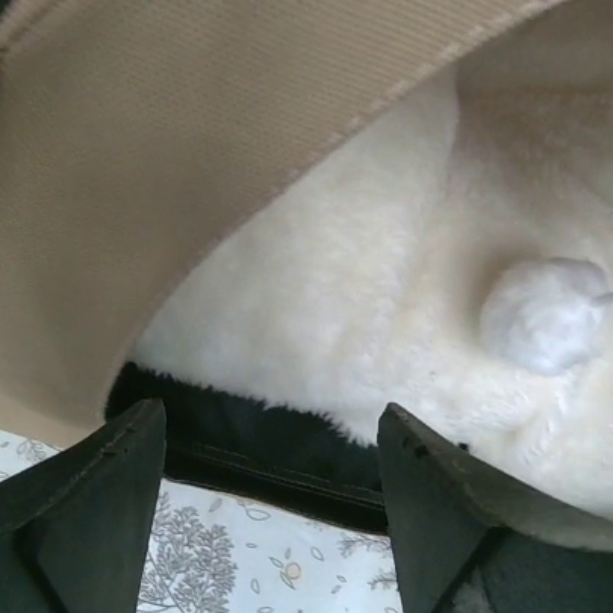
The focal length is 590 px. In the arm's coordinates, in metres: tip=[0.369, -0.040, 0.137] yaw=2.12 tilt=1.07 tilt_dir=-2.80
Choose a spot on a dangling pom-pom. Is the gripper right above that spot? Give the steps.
Dangling pom-pom: pixel (541, 318)
Going straight down, the gripper lands at: (189, 423)
Gap right in the picture ≈ 0.082 m
Gap up in the picture ≈ 0.030 m
Picture right, in the arm's axes = (cos(yaw), sin(yaw)) = (cos(2.12), sin(2.12)) = (-0.522, 0.853)
Picture up, in the arm's axes = (-sin(yaw), cos(yaw)) = (-0.853, -0.522)
Move = gap right * picture right + gap up * picture up = 0.082 * (-0.522, 0.853) + 0.030 * (-0.853, -0.522) = (-0.068, 0.054) m
New position = tip + move = (0.369, -0.040) + (-0.068, 0.054) = (0.301, 0.014) m
Length of the move = sqrt((-0.068)^2 + 0.054^2) = 0.087 m
Lined up (within 0.02 m)? 0.087 >= 0.02, so no
